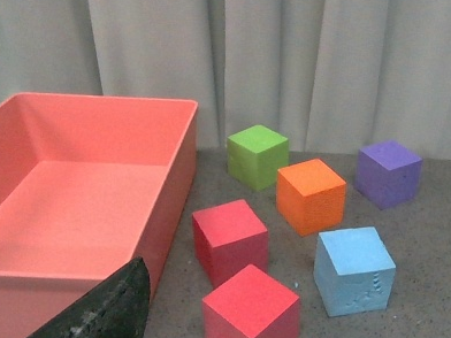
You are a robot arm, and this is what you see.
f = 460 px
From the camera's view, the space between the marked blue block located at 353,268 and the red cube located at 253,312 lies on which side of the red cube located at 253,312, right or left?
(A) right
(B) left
A
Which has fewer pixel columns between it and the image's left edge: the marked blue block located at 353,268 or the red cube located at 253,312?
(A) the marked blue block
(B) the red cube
B
